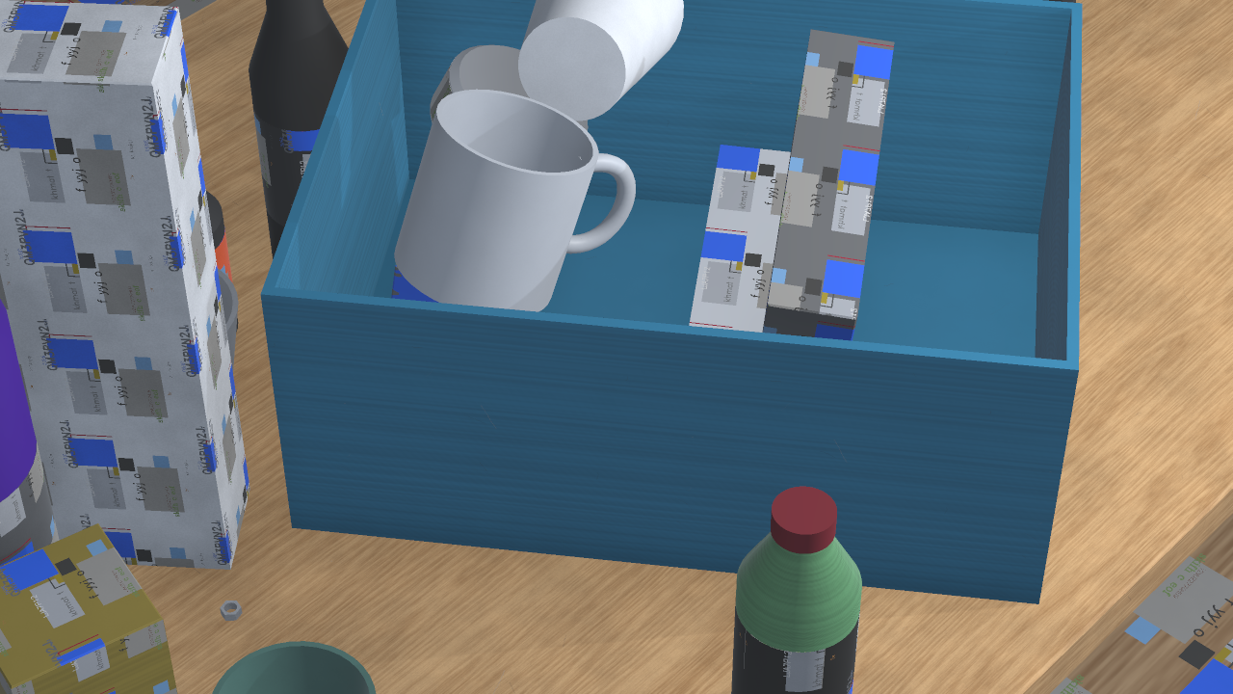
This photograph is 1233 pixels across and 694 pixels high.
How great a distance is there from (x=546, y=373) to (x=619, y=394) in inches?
1.50

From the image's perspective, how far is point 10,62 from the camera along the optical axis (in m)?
1.132

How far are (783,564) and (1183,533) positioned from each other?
30.5 cm

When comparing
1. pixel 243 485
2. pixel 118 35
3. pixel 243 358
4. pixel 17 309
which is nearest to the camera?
pixel 118 35

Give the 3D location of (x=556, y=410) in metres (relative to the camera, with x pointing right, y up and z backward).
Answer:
(-0.030, -0.032, -1.274)

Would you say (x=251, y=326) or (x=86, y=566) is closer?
(x=86, y=566)

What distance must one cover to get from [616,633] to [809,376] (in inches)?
7.11

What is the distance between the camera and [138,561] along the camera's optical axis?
1.342 meters

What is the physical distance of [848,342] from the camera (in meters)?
1.221

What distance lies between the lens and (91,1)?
114.53 inches

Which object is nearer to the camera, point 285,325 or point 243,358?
point 285,325

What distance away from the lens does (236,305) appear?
1370 mm

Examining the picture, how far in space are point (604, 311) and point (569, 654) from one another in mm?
258

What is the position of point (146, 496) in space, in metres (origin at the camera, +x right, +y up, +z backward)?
(-0.243, -0.077, -1.306)

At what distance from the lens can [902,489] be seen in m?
1.279

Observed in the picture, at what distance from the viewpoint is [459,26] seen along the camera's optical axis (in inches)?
58.52

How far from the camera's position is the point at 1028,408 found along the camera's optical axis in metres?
1.228
